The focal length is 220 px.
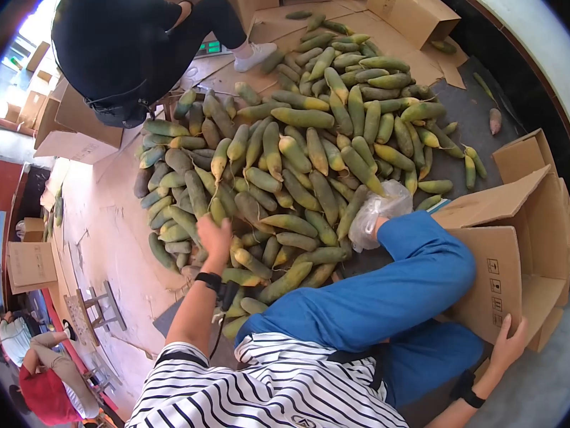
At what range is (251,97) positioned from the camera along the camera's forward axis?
80.2cm

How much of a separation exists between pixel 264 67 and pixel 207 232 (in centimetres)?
77.1

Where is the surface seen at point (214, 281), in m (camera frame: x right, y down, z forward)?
(-0.141, 0.133, 0.410)

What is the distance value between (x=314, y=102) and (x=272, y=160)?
281mm

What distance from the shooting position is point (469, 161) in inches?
27.55

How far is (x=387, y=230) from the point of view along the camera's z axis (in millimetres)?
506

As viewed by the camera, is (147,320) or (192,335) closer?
(192,335)

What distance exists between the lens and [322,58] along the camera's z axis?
2.389 feet

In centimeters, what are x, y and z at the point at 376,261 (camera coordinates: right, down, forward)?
(32.1, 16.7, 71.0)

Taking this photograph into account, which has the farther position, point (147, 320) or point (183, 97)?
point (147, 320)

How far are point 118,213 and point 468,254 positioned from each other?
130.3cm

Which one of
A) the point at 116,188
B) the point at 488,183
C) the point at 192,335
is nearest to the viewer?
the point at 192,335

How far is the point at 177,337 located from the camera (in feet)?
0.94

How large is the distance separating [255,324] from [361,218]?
1.461 ft

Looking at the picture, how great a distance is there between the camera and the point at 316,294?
381 millimetres

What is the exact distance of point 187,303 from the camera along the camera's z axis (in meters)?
0.34

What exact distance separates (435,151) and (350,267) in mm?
601

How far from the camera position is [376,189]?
0.68 meters

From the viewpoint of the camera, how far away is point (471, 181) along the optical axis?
2.263 feet

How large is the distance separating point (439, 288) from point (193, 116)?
3.226 ft

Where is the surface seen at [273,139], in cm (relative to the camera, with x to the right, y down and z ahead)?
(-4.0, -24.8, 69.9)

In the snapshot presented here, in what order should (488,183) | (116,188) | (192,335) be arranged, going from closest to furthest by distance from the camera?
1. (192,335)
2. (488,183)
3. (116,188)

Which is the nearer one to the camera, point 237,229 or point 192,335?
point 192,335
